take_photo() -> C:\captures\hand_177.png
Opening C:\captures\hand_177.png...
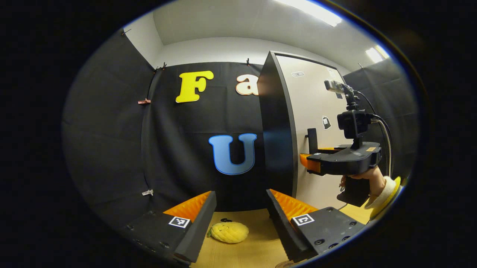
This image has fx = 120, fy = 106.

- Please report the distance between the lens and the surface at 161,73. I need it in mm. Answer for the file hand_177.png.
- About 732 mm.
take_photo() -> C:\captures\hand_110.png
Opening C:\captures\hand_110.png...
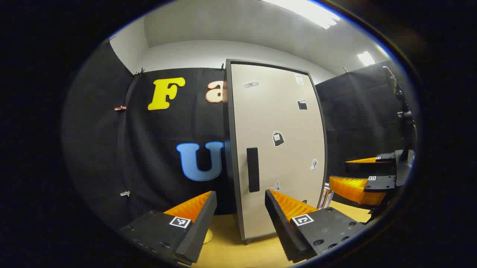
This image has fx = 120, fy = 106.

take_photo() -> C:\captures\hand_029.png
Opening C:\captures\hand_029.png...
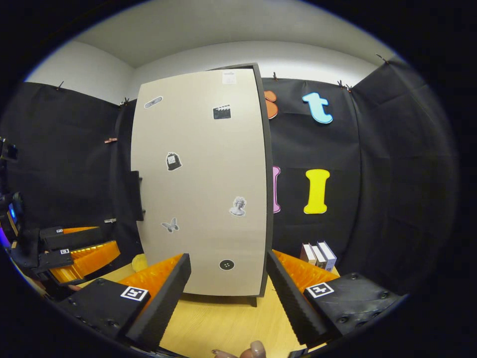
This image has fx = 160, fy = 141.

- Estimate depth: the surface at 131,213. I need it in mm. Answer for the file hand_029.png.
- About 987 mm.
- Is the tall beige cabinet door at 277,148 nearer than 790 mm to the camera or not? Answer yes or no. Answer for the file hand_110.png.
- Yes.
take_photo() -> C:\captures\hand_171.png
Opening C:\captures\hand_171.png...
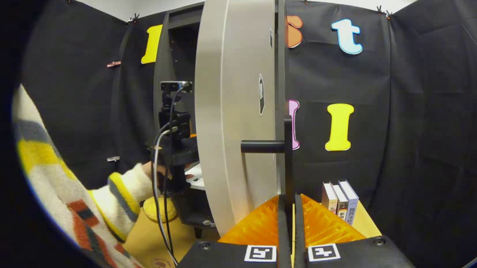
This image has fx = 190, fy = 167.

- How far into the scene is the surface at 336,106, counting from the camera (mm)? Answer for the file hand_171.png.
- About 869 mm.
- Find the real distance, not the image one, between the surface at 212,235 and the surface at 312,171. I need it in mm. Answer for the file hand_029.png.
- About 742 mm.
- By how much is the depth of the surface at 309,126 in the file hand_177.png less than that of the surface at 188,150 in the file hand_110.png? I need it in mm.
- 414 mm.
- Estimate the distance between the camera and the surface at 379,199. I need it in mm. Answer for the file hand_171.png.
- About 864 mm.
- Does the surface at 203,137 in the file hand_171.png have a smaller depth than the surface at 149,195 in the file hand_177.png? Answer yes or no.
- Yes.
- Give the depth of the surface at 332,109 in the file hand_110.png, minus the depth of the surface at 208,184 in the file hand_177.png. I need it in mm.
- 205 mm.
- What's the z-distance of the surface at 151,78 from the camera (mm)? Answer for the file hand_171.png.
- About 1021 mm.
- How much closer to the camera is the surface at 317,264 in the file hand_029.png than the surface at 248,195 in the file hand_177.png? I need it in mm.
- 322 mm.
